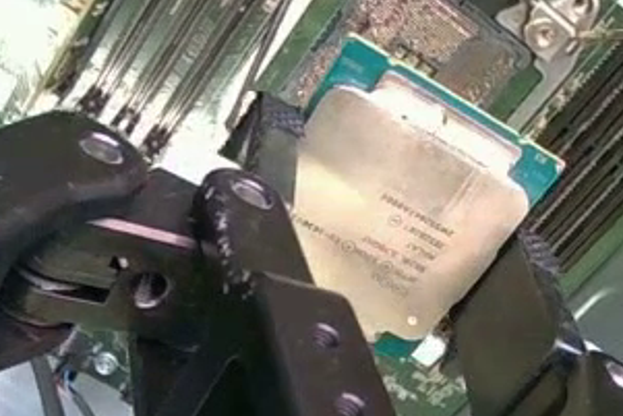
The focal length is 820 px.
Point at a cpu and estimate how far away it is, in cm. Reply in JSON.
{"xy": [408, 201], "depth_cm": 14.9}
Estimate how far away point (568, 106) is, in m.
0.241
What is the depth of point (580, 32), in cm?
23.1
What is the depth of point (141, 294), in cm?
10.9
